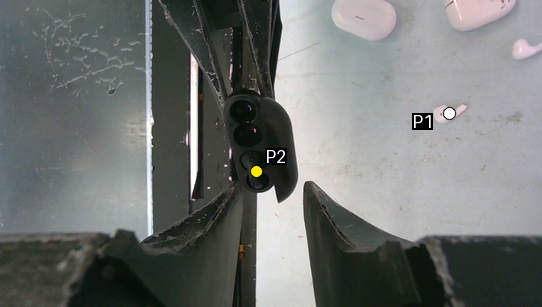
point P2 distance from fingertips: 17 mm
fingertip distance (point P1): 223 mm
